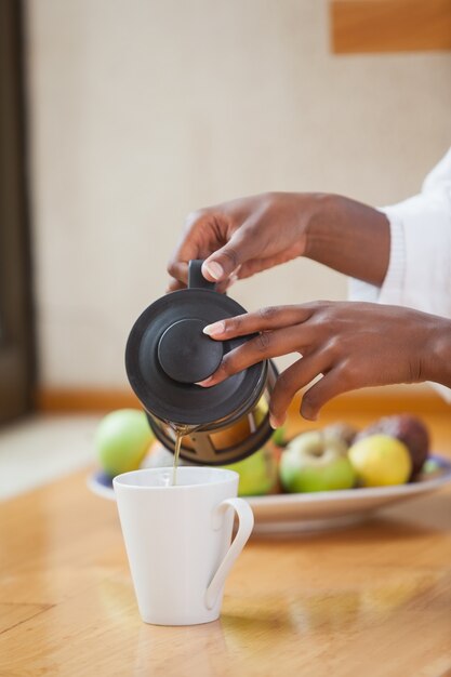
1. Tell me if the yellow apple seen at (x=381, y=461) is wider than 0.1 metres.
No
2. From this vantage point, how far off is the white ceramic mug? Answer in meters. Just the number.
1.26
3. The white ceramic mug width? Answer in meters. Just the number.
0.09
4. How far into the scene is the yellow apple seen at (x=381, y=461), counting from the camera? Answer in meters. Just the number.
1.60
